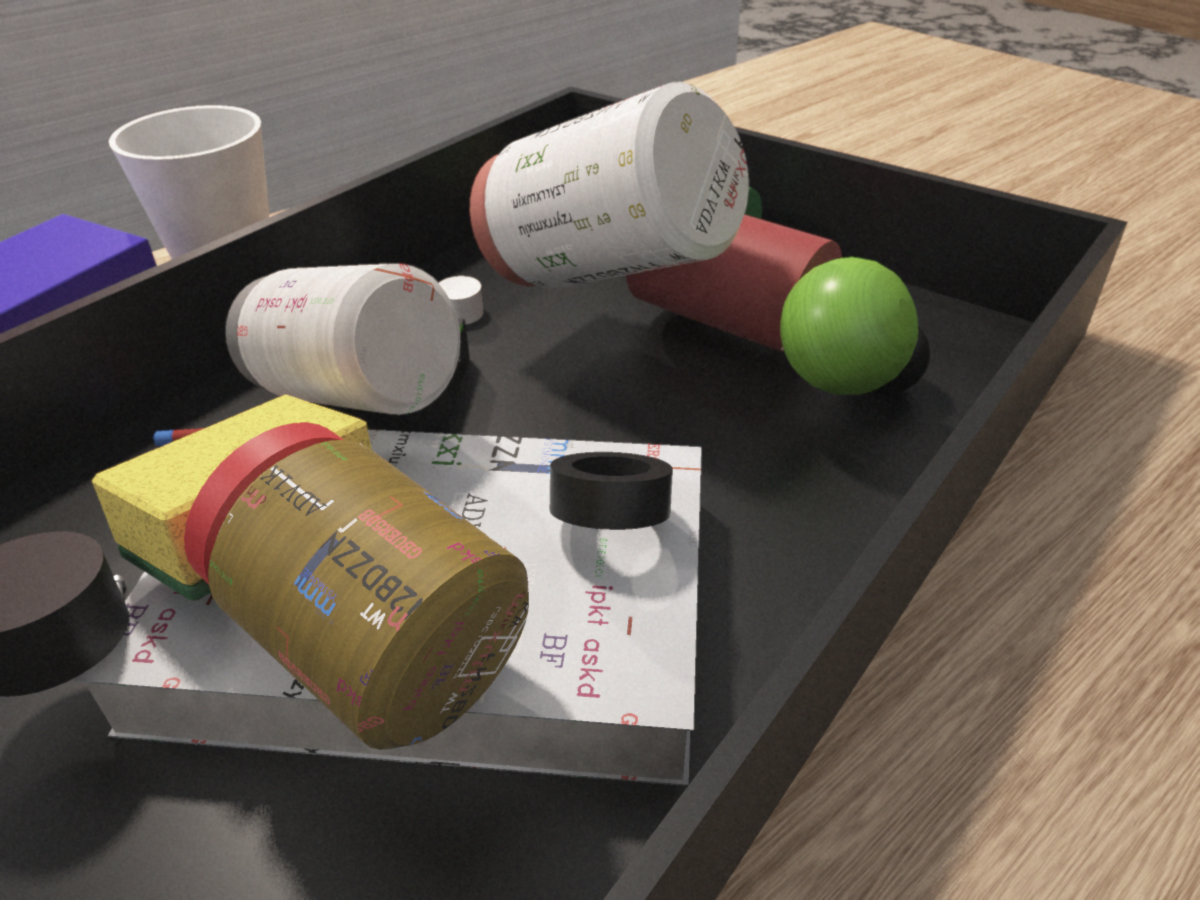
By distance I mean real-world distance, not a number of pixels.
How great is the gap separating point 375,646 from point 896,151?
0.69m

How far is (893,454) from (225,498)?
0.33 meters

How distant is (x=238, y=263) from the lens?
51.9cm

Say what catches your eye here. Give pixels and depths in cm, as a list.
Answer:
- cup (197, 182): 56.9 cm

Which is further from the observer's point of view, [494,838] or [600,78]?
[600,78]

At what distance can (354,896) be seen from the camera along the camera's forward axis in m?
0.30

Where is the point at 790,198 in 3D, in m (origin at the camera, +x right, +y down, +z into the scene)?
(0.130, -0.172, 0.627)

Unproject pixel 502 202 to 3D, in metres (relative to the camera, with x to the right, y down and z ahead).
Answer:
(-0.051, -0.130, 0.483)

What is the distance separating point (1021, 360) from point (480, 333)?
307 millimetres

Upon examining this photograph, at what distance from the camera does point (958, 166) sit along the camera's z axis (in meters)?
0.76

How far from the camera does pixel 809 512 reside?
0.44m

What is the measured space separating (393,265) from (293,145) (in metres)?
0.62

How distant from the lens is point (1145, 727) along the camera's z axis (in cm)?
35.0

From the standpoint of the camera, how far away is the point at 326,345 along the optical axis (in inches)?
14.78

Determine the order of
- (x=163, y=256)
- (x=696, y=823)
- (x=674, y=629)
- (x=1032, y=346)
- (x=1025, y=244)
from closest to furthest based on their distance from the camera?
(x=696, y=823) < (x=674, y=629) < (x=1032, y=346) < (x=1025, y=244) < (x=163, y=256)

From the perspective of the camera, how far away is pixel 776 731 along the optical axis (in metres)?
0.28

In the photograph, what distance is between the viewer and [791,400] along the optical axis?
0.51 m

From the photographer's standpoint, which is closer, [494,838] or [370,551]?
[370,551]
